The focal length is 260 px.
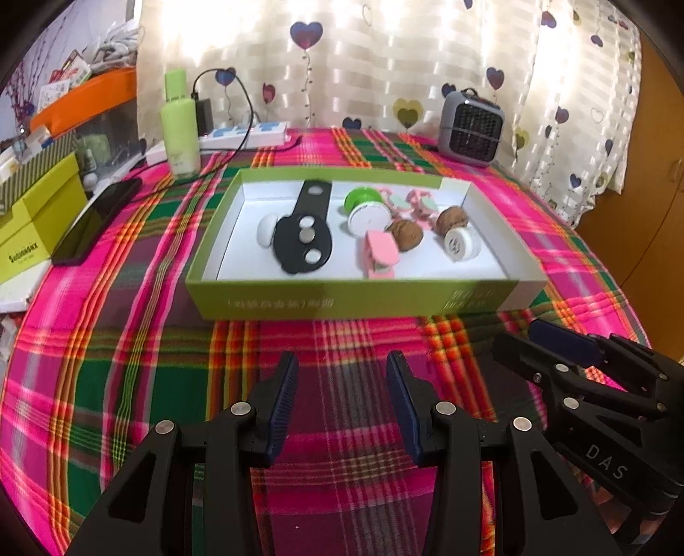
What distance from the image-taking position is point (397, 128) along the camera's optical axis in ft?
1.678

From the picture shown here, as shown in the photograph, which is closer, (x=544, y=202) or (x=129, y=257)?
(x=129, y=257)

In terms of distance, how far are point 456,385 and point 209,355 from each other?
0.467ft

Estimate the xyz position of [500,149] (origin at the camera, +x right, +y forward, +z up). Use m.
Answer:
(0.414, 0.523, 0.369)

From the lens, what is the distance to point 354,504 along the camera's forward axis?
91 mm

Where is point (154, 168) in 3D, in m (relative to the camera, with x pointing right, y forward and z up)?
(-0.307, 0.317, 0.201)

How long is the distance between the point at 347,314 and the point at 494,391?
0.338ft

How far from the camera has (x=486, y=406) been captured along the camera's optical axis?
0.125m

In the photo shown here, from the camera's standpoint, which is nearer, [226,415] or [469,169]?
[226,415]

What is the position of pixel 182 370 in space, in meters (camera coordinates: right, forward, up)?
(-0.090, 0.125, -0.045)

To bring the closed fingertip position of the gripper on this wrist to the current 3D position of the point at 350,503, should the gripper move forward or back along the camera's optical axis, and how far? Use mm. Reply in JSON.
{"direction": "back", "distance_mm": 40}

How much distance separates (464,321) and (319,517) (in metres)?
0.146

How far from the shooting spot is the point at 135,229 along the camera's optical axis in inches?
8.11

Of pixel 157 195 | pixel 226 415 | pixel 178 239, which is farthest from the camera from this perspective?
pixel 157 195

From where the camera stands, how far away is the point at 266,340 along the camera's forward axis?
5.68 inches

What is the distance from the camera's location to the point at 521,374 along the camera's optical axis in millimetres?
107

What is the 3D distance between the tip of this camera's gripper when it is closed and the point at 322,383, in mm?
17

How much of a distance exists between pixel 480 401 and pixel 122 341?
0.230 meters

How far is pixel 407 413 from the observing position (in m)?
0.079

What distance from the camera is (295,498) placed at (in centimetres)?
9.1

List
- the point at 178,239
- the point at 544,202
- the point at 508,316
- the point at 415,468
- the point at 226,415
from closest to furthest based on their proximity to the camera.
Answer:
the point at 226,415 → the point at 415,468 → the point at 508,316 → the point at 178,239 → the point at 544,202

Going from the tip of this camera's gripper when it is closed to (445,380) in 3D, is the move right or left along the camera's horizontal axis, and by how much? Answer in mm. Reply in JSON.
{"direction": "right", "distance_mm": 59}

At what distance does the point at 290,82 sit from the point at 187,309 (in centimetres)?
48.7

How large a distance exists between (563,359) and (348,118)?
541 mm

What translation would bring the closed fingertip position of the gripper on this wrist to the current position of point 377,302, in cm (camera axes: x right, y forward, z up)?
(2.0, 1.7, 2.8)

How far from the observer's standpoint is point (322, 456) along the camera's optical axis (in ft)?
0.349
